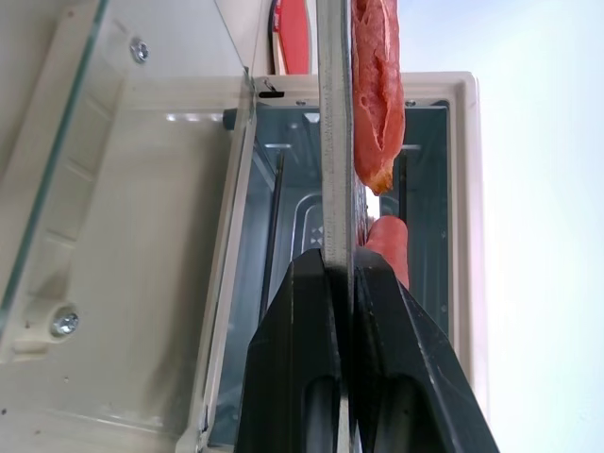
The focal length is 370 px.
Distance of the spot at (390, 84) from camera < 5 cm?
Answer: No.
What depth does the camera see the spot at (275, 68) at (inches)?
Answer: Around 17.8 in.
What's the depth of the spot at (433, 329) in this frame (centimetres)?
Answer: Around 6.4 cm.
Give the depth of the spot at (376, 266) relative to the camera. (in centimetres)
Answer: Around 7.5 cm.
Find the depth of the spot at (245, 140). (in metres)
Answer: Around 0.263 m.
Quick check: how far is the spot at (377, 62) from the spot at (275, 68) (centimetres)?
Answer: Around 38.6 cm.
